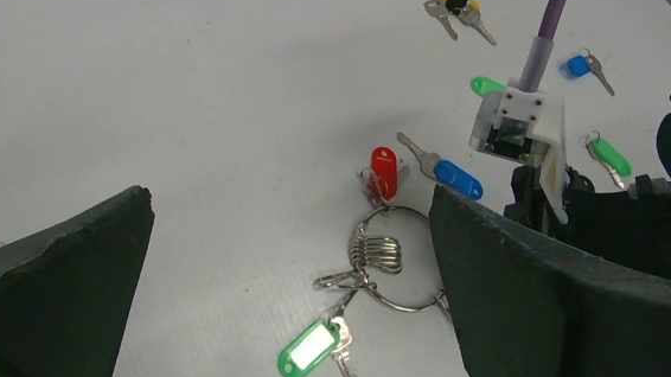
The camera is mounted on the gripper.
[request] In this shot, which object is farther from the gripper's fingertips, the green-capped key at (604, 151) or the blue-tagged key at (440, 170)?
[reply] green-capped key
[request] Down or up in the picture: which way must the blue-tagged key at (440, 170) go to end up at the green-tagged key at (317, 342)?
[reply] down
[request] Tell me if the fingertips are on the left or right side of the green-tagged key at (317, 342) as seen in the image.
[reply] left
[request] Would a robot that picked up the green-tagged key at (317, 342) and carried it to the green-capped key at (604, 151) need to move it farther from the camera or closer to the camera?
[reply] farther
